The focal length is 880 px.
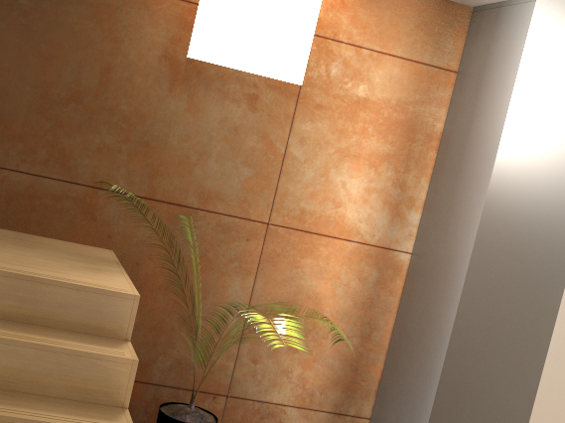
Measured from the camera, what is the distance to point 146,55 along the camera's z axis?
4188 mm

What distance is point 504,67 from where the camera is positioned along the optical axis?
423 centimetres

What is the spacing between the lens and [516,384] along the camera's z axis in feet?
11.6

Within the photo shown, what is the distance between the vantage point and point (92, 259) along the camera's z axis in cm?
386

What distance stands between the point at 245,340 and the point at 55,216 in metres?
1.16

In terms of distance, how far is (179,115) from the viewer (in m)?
4.27

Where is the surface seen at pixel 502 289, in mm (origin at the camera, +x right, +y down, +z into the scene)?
(897, 319, 3706)

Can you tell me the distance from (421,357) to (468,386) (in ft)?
2.07

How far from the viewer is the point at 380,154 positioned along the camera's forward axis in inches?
181

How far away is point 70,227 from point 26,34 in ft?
3.08

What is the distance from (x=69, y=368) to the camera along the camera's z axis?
9.91 ft

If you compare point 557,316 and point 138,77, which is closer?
point 557,316

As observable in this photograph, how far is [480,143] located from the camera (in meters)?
4.30

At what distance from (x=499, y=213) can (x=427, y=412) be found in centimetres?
106

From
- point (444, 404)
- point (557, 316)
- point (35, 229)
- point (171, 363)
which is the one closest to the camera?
point (557, 316)

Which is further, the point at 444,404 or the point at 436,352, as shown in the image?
the point at 436,352

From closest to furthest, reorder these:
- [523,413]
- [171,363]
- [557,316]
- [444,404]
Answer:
[557,316]
[523,413]
[444,404]
[171,363]

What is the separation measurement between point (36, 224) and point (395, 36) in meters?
2.04

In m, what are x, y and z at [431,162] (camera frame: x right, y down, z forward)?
(0.77, -0.26, 4.70)

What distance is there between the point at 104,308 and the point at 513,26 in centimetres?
234

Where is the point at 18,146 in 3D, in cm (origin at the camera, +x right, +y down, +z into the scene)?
(-125, -31, 407)

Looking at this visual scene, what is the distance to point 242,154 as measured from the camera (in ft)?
14.4

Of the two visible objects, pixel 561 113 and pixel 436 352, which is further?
pixel 436 352
